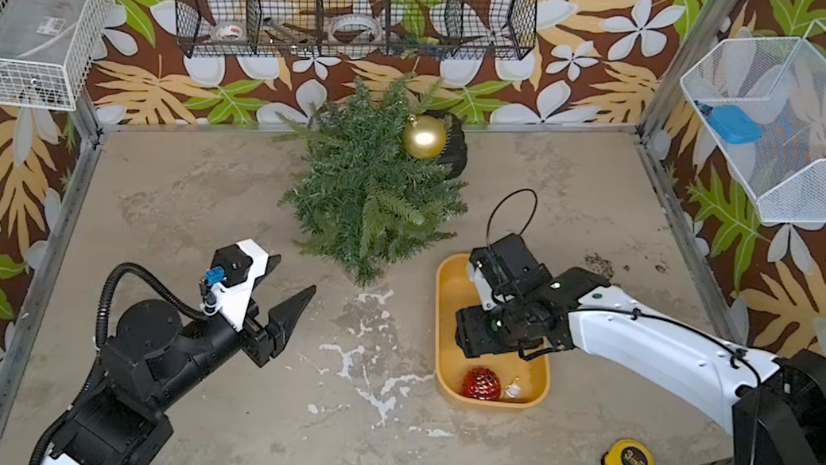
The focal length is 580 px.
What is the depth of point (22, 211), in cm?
102.0
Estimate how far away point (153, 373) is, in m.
0.529
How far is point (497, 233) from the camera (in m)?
1.069
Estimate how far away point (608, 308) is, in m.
0.571
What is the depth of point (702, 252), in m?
1.093
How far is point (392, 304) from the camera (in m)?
0.974
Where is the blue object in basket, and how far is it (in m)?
(730, 121), 0.877 m
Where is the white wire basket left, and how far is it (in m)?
(25, 28), 0.870 m
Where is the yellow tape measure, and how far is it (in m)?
(621, 458), 0.801 m
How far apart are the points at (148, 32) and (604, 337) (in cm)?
91.6
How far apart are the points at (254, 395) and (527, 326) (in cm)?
44.1
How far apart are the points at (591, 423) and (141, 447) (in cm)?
65.0
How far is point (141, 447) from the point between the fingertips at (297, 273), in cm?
24.3
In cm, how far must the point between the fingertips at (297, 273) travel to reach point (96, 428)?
25.9
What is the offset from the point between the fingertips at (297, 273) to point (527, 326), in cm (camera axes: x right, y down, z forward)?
26.1, 5.6, -2.9
